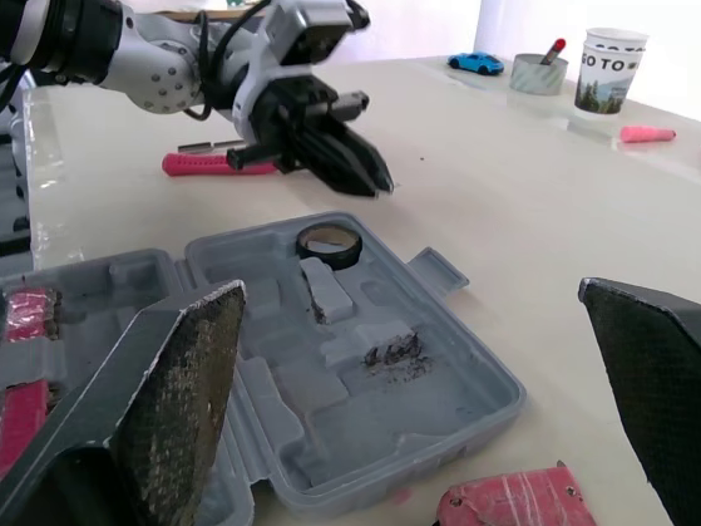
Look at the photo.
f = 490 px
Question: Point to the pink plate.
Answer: I can't see the pink plate here.

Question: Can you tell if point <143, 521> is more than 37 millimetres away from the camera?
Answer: Yep

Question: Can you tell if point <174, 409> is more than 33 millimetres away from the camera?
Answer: Yep

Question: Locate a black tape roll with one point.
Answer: <329, 239>

